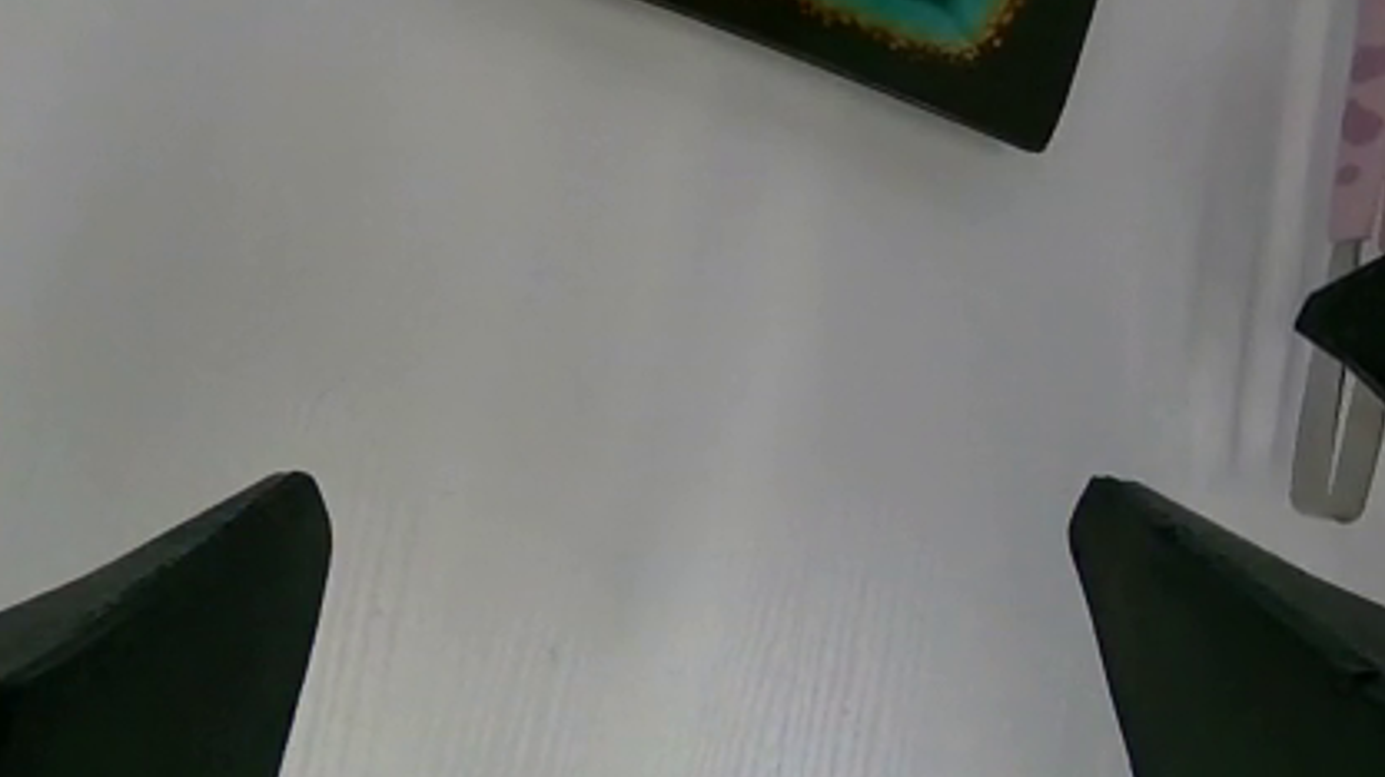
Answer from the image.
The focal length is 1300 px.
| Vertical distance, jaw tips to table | 24.5 centimeters |
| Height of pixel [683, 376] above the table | 0.0 centimeters |
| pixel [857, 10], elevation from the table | 1.6 centimeters |
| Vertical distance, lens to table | 39.4 centimeters |
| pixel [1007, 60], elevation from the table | 1.9 centimeters |
